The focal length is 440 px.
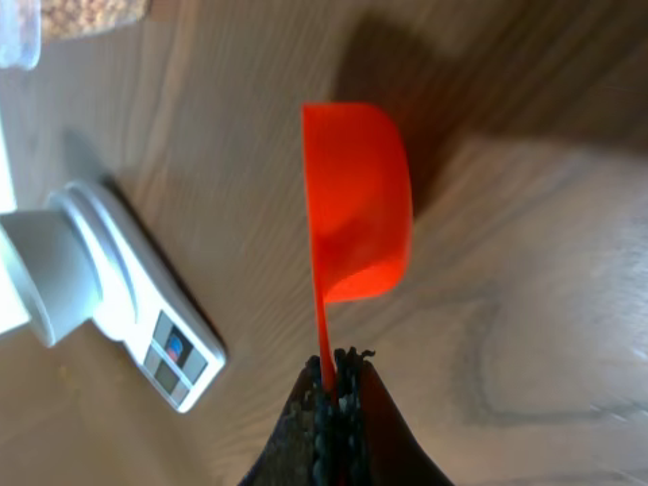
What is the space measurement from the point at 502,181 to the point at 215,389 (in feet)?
1.045

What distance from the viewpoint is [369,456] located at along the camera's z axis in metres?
0.060

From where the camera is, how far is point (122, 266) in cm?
34.8

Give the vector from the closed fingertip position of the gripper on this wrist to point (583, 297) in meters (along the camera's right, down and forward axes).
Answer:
(0.079, -0.018, 0.038)

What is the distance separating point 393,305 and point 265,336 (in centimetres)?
11.8

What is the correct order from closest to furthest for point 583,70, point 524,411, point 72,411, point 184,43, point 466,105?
point 583,70
point 466,105
point 524,411
point 184,43
point 72,411

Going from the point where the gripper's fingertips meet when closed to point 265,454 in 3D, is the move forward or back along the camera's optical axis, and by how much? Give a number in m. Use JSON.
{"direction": "back", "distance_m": 0.030}

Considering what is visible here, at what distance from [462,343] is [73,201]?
32.1 centimetres

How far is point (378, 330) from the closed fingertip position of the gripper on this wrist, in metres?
0.112

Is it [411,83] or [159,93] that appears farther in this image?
[159,93]

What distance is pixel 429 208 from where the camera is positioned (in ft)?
0.526

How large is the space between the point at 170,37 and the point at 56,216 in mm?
201

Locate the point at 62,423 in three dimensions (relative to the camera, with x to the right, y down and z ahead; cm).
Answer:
(-59.5, 41.1, 99.4)

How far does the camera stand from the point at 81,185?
1.199 feet

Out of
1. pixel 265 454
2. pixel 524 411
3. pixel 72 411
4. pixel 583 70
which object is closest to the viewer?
pixel 265 454

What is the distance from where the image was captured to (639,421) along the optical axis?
0.442 ft

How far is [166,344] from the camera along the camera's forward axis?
36.7 cm

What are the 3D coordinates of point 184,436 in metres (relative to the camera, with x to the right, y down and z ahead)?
(-0.162, 0.225, 0.509)

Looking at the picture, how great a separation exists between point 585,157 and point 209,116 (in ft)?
0.600

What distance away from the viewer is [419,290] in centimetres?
17.8

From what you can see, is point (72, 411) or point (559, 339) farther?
point (72, 411)

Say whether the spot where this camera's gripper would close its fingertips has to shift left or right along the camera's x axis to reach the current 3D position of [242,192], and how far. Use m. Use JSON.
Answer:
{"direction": "left", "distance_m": 0.045}

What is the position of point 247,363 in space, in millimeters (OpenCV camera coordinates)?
(-55, 87, 316)

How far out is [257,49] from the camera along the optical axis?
0.631ft

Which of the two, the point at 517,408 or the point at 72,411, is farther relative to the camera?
the point at 72,411

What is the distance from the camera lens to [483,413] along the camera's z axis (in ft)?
0.583

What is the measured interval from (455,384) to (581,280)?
0.074 meters
